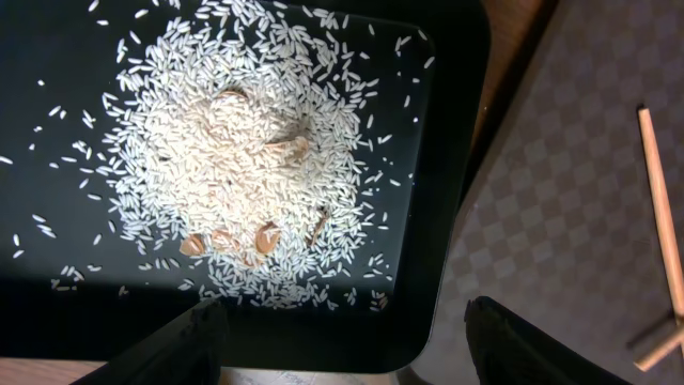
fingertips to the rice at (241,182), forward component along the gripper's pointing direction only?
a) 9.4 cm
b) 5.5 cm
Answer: a
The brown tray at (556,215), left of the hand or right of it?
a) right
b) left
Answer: a
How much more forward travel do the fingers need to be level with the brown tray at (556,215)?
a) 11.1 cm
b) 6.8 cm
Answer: a
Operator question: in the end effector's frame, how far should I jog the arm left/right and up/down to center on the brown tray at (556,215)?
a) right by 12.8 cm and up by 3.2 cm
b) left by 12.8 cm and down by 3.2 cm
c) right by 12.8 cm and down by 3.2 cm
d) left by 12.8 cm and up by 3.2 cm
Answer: c
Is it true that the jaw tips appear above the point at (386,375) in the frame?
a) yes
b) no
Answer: a
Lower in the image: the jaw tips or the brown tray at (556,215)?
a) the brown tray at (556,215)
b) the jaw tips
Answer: b
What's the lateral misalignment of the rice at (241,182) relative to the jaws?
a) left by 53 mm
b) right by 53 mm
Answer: a
